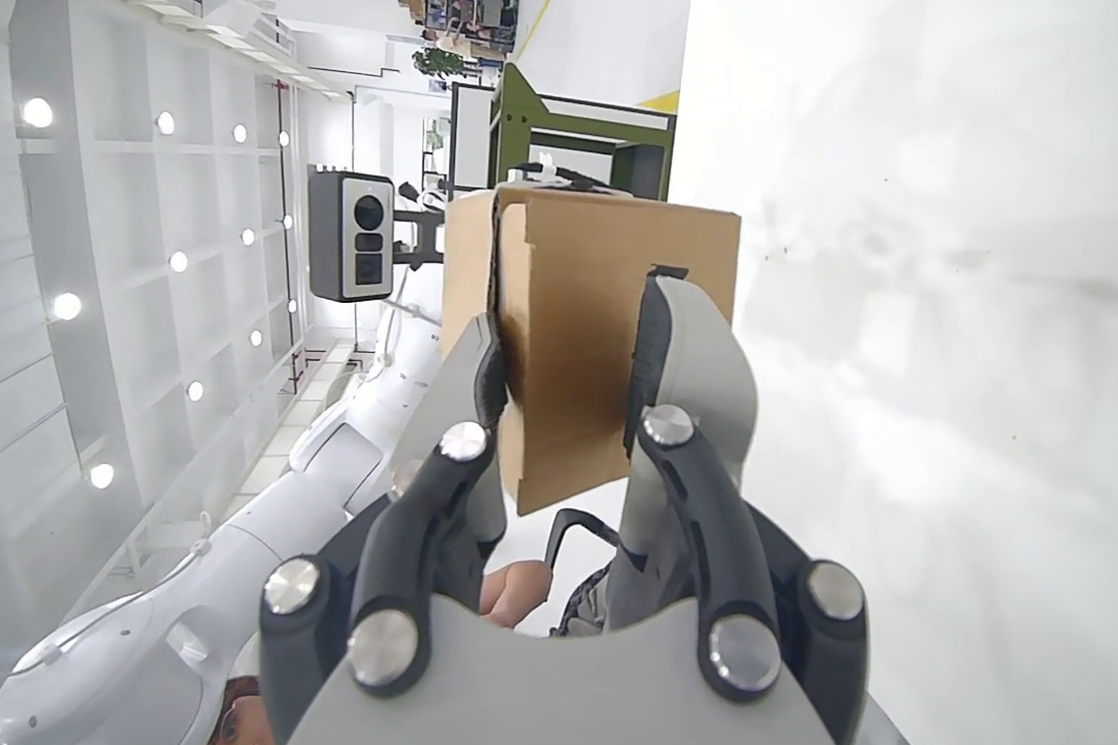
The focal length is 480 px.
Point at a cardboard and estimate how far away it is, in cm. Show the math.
Position in the image: (575, 255)
Edge pixels: (567, 498), (595, 194)
Apparent span = sqrt((595 - 567)^2 + (498 - 194)^2) = 305 px
Real span ≈ 8.6 cm
Depth = focal length * real span / apparent span = 480 * 8.6 / 305 = 13.5 cm
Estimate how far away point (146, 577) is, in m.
3.969
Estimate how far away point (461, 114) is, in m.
1.490
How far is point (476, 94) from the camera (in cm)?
145.2
